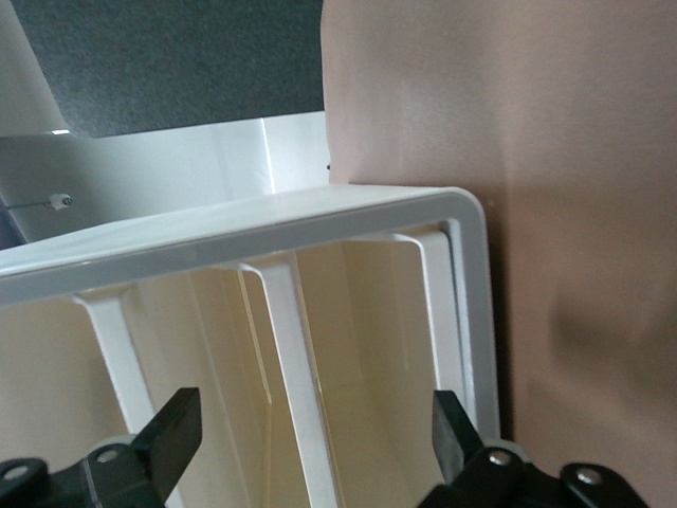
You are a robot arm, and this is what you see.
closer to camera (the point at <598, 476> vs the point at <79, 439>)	the point at <598, 476>
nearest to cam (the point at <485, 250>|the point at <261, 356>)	the point at <485, 250>
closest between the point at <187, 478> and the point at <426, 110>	the point at <187, 478>
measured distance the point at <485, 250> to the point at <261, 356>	423 millimetres
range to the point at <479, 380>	183 millimetres
